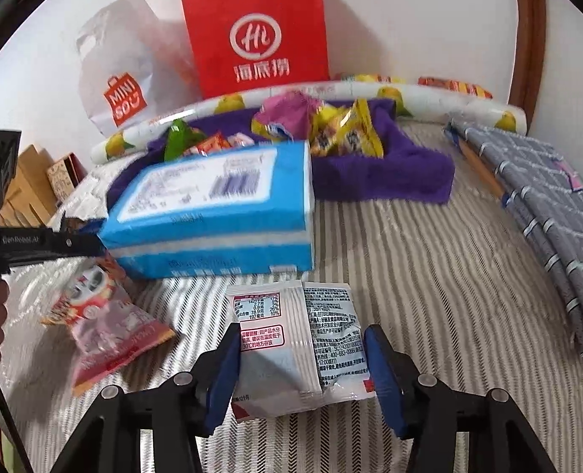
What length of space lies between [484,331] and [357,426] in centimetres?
9.9

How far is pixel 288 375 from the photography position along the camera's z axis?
9.4 cm

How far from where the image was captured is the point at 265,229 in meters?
0.147

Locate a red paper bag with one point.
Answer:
(258,36)

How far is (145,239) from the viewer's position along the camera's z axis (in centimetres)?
15.6

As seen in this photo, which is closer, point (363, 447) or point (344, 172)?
point (363, 447)

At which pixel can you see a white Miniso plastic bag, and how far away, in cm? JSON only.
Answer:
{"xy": [119, 78], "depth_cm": 33.3}

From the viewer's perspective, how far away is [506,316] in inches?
4.91

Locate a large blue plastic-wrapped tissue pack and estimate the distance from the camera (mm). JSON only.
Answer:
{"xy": [216, 212], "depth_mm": 143}

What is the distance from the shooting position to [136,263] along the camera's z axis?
0.566ft

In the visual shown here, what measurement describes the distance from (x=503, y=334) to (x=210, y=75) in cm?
52.3

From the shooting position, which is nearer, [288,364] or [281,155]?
[288,364]

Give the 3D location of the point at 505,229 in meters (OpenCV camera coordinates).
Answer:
(0.199, -0.013, 0.181)

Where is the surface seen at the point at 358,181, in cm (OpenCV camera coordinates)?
(5.6, -4.8, 21.5)

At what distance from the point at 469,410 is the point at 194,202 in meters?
0.169

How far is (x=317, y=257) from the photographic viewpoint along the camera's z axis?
18.4 cm

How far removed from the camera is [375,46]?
40.7 centimetres

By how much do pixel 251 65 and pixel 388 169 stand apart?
323 mm

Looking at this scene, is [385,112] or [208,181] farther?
[385,112]

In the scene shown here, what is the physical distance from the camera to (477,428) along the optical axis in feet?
0.155
